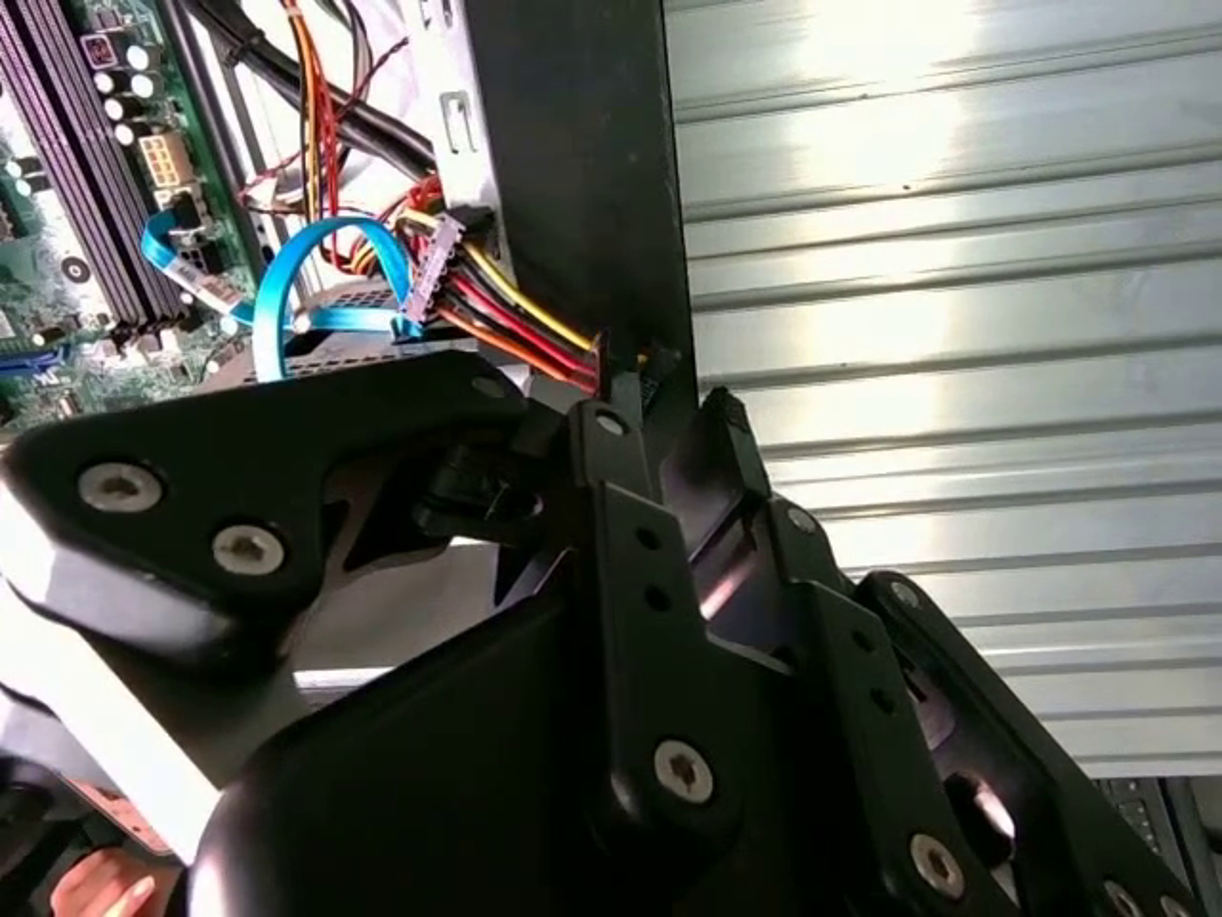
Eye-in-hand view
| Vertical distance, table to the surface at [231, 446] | 26.3 cm. |
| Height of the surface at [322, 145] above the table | 7.4 cm. |
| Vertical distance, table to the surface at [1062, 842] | 27.5 cm. |
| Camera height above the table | 32.8 cm. |
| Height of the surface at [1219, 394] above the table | 0.0 cm. |
